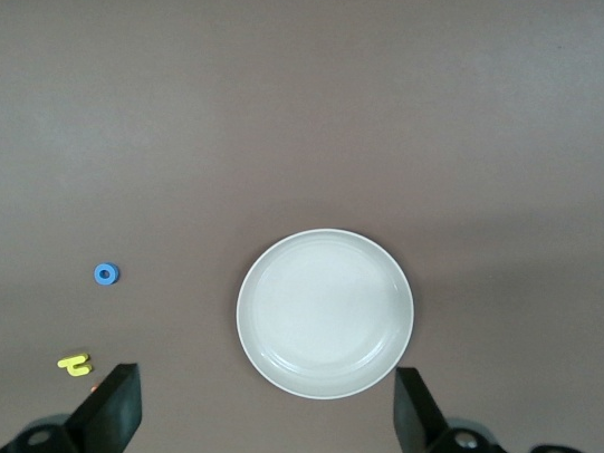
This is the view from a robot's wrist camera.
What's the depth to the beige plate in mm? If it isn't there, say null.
Approximately 506 mm.
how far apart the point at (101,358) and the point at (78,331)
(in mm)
It comes to 41 mm.
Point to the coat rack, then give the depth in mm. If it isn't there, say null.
null
